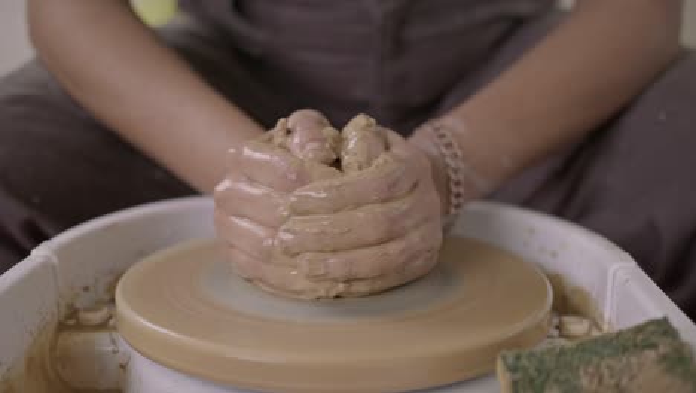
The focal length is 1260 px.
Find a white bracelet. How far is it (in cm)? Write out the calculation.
Pixel: (454, 167)
Endpoints: (436, 119), (467, 201)
Size in pixels = sqrt((467 - 436)^2 + (201 - 119)^2) = 88 px
Physical size ≈ 6.2 cm
Depth = focal length * physical size / size in pixels = 1260 * 6.2 / 88 = 88.8 cm
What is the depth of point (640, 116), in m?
0.967
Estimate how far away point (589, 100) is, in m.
0.959
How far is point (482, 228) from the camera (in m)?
0.918
